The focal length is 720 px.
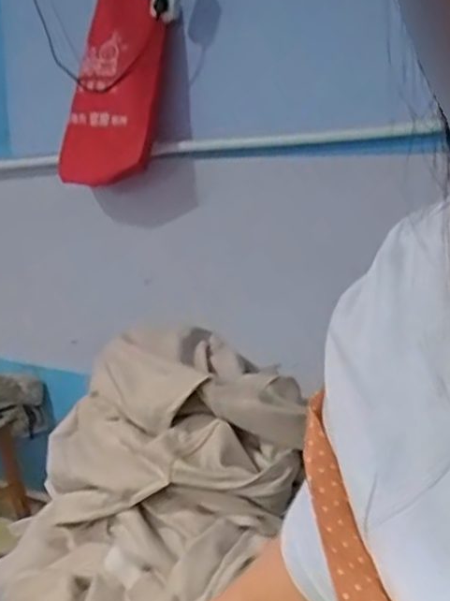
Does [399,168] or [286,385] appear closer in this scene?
[286,385]

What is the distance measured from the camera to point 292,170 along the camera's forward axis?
1.781 meters

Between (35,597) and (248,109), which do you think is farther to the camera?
(248,109)

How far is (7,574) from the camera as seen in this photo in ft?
2.912

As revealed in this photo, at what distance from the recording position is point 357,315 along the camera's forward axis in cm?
27.8

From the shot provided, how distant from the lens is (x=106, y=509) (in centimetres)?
86.0

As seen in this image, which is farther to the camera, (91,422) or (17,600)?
(91,422)

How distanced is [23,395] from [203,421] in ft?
4.046

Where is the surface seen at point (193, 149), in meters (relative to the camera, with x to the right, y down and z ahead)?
(-0.075, -0.350, 1.682)

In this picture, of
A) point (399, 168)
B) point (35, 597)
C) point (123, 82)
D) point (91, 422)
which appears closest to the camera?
point (35, 597)

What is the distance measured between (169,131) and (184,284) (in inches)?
13.88

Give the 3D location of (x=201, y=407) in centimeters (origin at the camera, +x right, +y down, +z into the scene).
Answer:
(-2.7, 12.5, 83.6)

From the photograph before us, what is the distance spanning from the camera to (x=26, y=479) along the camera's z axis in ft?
6.642

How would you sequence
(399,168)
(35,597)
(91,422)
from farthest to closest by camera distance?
1. (399,168)
2. (91,422)
3. (35,597)

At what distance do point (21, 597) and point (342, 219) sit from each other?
1.259 m

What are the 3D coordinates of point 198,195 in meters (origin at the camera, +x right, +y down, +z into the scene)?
(-0.062, -0.247, 1.704)

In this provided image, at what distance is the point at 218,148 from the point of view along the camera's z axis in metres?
1.715

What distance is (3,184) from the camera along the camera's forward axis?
1.909m

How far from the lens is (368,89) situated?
1.910m

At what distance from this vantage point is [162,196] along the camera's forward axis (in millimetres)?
1661

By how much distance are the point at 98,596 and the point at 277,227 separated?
1124 mm

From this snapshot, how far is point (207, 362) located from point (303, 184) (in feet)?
3.289

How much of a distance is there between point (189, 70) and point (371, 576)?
152.3 centimetres
